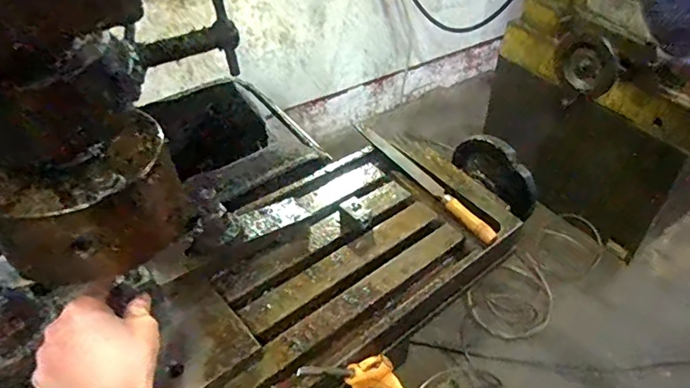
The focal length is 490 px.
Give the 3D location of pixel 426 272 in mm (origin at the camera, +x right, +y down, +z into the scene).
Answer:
(93, 88, 548)

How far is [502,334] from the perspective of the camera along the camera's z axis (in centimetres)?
143.5

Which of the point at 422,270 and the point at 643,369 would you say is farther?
the point at 643,369

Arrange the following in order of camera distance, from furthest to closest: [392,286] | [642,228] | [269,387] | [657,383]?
1. [642,228]
2. [657,383]
3. [392,286]
4. [269,387]

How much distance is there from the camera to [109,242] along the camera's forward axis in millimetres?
379

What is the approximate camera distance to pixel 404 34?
6.981 ft

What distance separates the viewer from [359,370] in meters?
0.474

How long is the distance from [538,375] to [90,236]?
1291 millimetres

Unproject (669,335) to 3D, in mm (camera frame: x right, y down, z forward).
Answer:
(1009, 446, 1401)

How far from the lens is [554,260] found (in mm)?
1599

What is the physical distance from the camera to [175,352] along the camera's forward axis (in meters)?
0.471

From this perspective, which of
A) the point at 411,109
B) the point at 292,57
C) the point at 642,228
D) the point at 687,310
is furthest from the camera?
the point at 411,109

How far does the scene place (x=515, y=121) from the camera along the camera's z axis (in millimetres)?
1595

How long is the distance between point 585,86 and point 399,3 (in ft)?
3.406

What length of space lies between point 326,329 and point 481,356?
3.386ft

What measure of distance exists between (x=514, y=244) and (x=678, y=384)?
628mm

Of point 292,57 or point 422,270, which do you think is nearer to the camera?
point 422,270

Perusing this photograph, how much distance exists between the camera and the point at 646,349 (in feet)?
4.497

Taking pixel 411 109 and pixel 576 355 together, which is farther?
pixel 411 109

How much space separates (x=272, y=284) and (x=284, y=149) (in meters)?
0.198

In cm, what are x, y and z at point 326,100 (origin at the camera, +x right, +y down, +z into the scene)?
(-6.9, -39.1, 209.0)

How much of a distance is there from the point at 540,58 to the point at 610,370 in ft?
3.396

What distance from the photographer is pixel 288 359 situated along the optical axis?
18.80 inches
